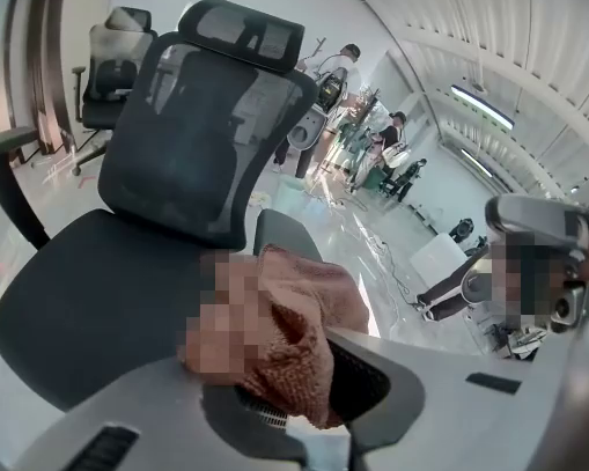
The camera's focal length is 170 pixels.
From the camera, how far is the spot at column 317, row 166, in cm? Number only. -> 293.1
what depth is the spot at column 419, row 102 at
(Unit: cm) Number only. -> 320.3
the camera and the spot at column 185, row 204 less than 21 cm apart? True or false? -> False.
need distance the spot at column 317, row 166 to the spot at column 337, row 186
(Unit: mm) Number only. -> 499
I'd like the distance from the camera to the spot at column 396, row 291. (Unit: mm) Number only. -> 1627
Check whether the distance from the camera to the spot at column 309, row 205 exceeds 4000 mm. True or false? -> False.
